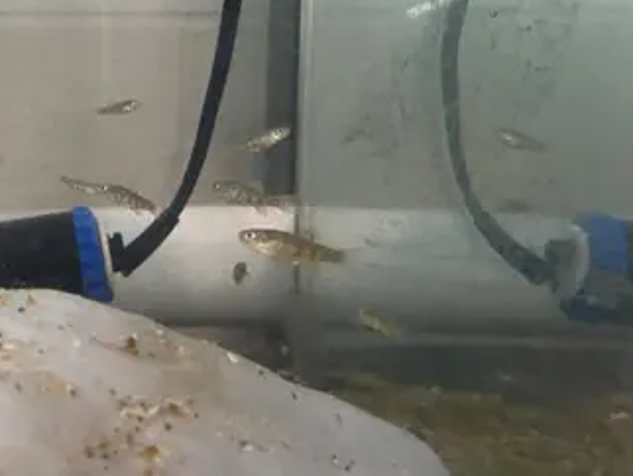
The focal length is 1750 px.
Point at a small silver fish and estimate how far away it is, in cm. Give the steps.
Location: (289, 246)
Endpoints: (238, 235), (345, 258)
Size in the image = √((345 − 238)² + (258 − 235)²) = 109 px
Real size ≈ 4.6 cm
Distance = focal length × real size / size in the image = 1750 × 4.6 / 109 = 73.9 cm
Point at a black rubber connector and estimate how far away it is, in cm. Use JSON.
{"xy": [26, 254], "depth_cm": 66.0}
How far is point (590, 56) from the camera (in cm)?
72.6
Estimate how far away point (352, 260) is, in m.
0.791
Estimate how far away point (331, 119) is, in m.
0.815
